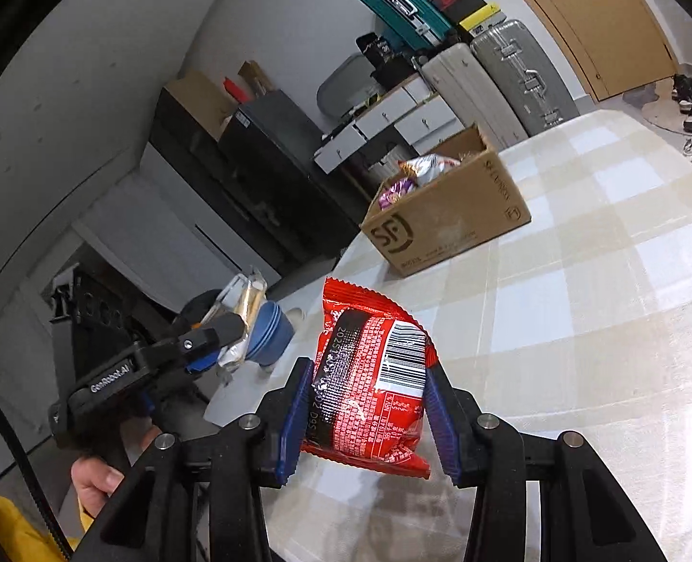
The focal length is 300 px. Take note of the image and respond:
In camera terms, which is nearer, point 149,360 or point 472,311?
point 149,360

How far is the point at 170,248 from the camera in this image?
11.168 ft

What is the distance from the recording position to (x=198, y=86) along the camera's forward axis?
7.908 feet

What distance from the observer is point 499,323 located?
25.4cm

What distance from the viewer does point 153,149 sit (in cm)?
284.5

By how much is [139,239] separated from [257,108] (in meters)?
2.30

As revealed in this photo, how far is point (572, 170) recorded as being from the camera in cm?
31.6

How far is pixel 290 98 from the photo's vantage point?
2.53m

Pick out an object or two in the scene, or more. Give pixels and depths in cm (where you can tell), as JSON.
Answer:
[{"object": "red snack packet", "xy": [378, 384], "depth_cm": 10.9}, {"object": "open cardboard box", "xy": [450, 220], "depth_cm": 36.0}, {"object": "cracker packet", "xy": [242, 311]}]

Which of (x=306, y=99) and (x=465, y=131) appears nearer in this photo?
(x=465, y=131)

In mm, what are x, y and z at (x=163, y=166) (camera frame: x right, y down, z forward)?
(-2285, -1440, 2977)

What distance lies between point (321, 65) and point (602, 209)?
2.77 metres

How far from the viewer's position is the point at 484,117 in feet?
5.44

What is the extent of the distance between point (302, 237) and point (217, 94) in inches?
75.68

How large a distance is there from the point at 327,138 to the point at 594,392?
8.530ft

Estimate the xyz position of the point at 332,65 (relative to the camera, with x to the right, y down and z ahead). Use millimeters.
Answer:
(-154, -1946, 2157)

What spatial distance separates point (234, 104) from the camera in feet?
8.53
